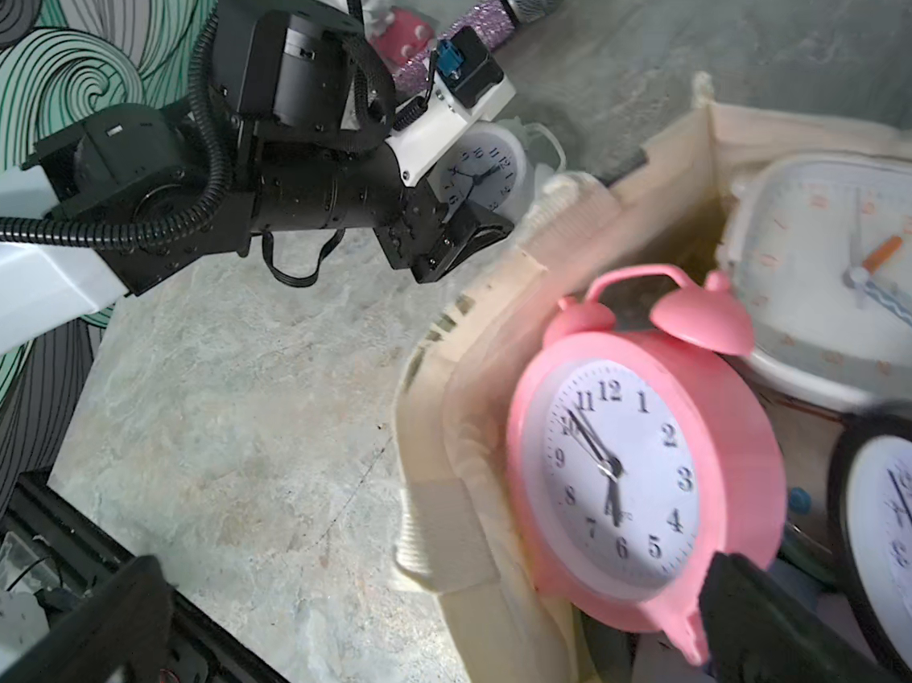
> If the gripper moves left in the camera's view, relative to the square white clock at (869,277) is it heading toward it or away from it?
away from it
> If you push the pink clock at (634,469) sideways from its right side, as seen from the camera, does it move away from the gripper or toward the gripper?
toward the gripper
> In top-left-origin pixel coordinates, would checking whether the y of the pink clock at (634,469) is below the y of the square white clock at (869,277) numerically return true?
no
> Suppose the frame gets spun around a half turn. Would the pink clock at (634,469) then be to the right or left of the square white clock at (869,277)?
right
